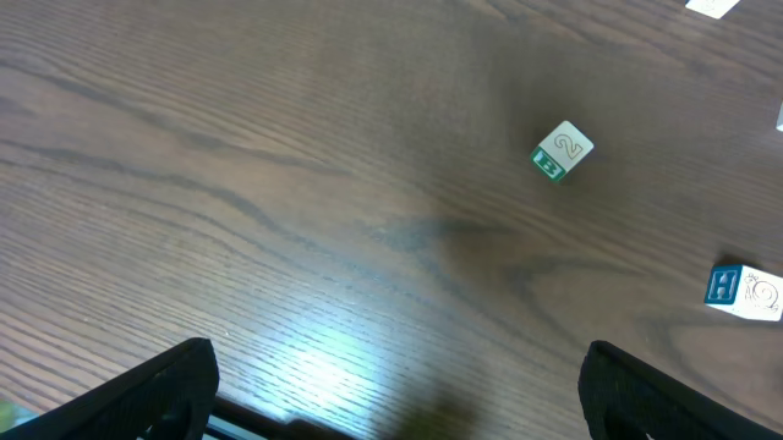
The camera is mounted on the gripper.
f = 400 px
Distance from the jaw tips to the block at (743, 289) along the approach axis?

The block at (743, 289) is 6.0in ahead.

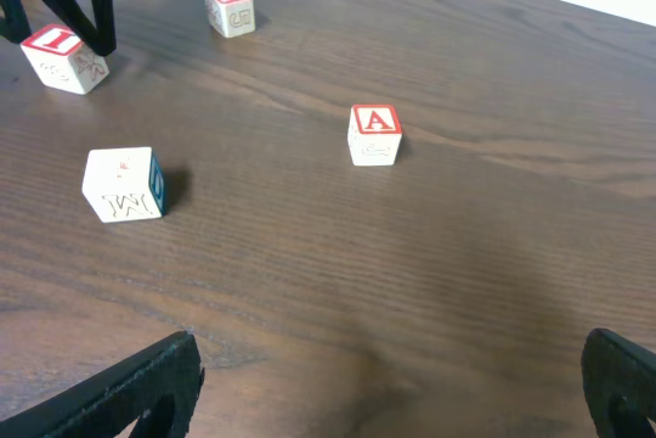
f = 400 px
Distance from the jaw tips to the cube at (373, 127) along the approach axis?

The cube at (373, 127) is 7.4in ahead.

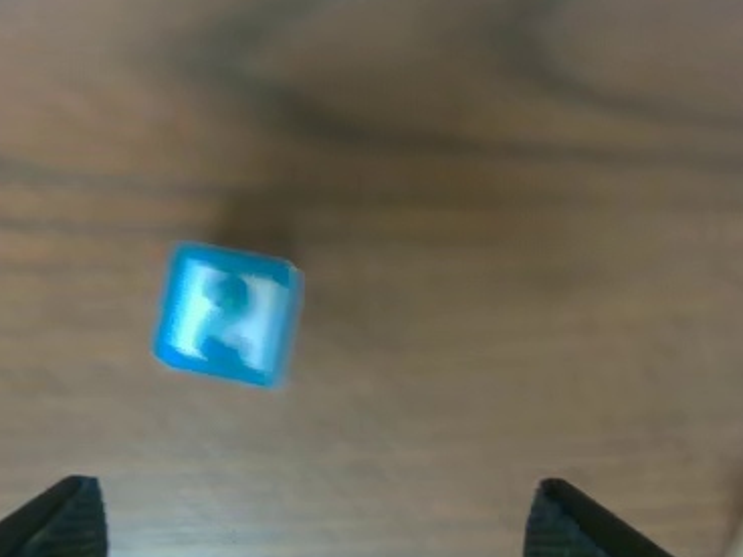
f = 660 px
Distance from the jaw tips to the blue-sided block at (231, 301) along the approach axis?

The blue-sided block at (231, 301) is 2.6in ahead.

